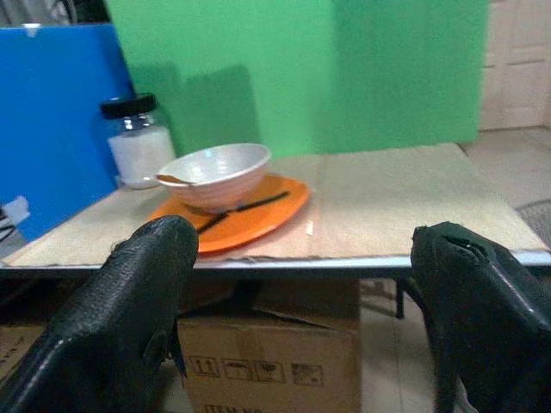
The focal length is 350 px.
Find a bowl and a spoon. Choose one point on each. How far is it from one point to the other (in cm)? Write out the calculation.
Bowl: at (225, 185), depth ≈ 43.5 cm
Spoon: at (169, 178), depth ≈ 47.4 cm
Offset across the image ≈ 8.3 cm
Depth offset = 47.4 − 43.5 = 3.9 cm
Distance = √(offset across the image² + depth offset²) = √(8.3² + 3.9²) = 9.2 cm
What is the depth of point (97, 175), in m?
0.616
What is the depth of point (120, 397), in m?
0.063
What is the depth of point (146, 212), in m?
0.538
